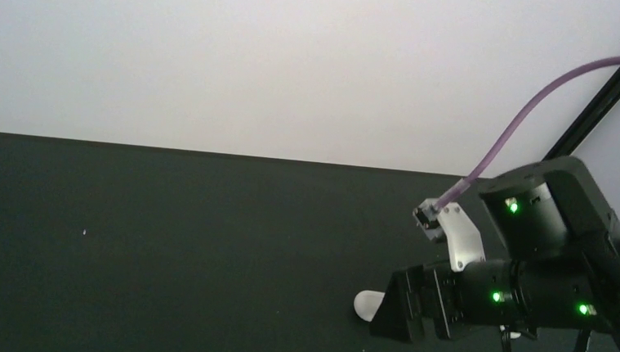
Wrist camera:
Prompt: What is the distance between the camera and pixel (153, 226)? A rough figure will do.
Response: 47 centimetres

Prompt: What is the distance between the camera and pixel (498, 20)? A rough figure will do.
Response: 61 centimetres

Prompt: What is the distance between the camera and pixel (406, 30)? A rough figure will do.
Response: 59 centimetres

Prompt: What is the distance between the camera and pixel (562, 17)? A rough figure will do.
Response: 63 centimetres

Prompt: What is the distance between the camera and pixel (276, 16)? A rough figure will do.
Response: 53 centimetres

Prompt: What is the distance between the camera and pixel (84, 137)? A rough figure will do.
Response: 58 centimetres

